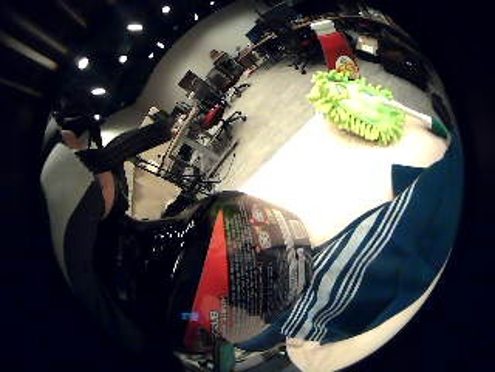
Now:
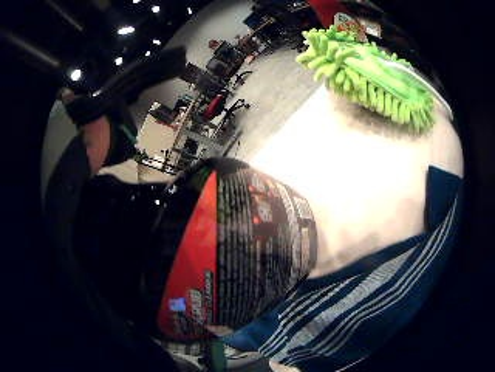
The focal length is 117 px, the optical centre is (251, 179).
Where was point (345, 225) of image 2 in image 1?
[335, 207]
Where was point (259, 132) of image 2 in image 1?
[254, 145]
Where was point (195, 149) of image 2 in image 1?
[189, 156]
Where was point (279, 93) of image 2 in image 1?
[275, 108]
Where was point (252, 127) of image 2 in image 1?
[248, 140]
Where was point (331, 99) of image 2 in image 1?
[324, 124]
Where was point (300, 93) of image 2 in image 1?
[295, 109]
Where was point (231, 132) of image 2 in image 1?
[227, 142]
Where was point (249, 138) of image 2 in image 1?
[245, 150]
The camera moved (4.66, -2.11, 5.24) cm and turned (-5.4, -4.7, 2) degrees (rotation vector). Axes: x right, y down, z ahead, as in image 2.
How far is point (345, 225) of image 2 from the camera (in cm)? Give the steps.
In image 1: (335, 207)
Lens distortion: too large to triangulate
Depth: about 8.7 cm
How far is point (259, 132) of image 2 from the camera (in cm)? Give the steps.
In image 1: (254, 145)
Lens distortion: small
Without the rotation = (254, 145) rotated by (5.4, 4.7, -2) degrees = (262, 132)
Parallax in x = 262 - 259 = 3 px, too small to triangulate
Depth: about 128.0 cm
